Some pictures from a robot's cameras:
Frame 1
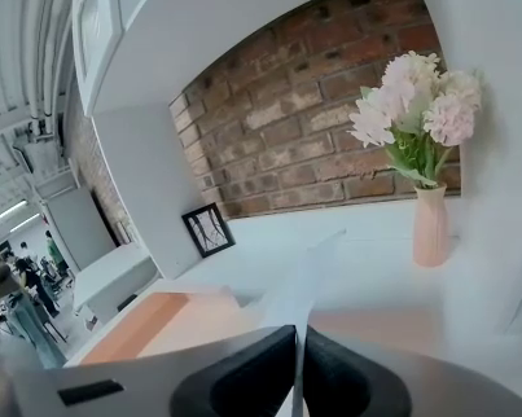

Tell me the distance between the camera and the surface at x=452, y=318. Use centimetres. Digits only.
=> 14.2
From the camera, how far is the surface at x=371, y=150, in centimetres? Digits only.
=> 38.2
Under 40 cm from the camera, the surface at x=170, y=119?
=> no
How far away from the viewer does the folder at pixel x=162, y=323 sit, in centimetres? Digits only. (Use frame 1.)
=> 35.4
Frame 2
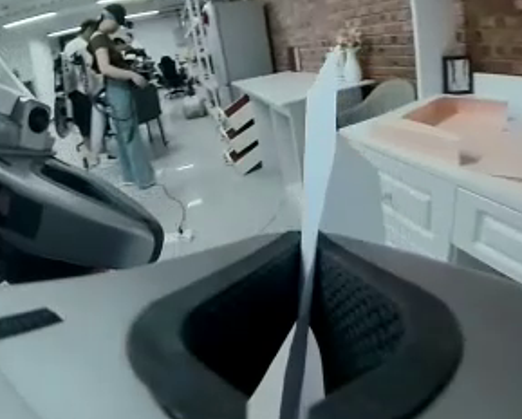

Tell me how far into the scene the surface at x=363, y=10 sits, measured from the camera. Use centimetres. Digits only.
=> 115.3
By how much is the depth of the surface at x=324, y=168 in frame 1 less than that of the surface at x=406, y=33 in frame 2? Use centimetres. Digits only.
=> 52.1
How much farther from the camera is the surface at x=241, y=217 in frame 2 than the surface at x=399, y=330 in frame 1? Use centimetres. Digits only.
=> 169.0
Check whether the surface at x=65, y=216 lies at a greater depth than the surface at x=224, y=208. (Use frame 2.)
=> no
